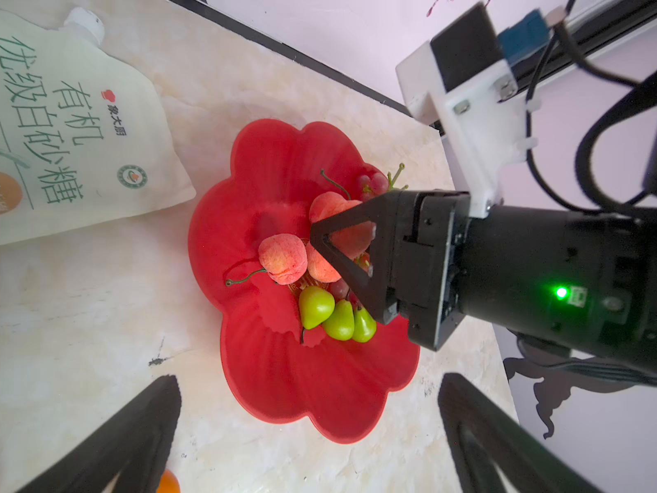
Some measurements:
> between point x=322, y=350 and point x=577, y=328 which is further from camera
point x=322, y=350
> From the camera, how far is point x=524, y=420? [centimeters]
59.8 cm
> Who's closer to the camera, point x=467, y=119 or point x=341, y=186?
point x=467, y=119
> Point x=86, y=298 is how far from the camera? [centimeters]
15.7 cm
